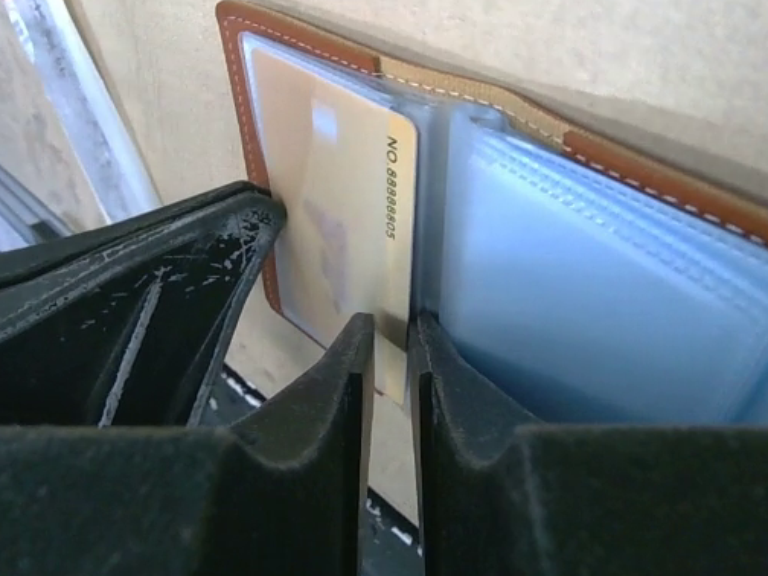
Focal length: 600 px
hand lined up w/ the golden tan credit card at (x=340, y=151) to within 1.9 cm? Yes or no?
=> No
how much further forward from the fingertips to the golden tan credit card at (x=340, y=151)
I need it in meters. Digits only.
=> 0.022
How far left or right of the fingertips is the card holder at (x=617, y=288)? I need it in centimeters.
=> right by 3.7
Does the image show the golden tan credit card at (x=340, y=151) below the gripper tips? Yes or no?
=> No
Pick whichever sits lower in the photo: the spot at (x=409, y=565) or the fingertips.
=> The spot at (x=409, y=565)
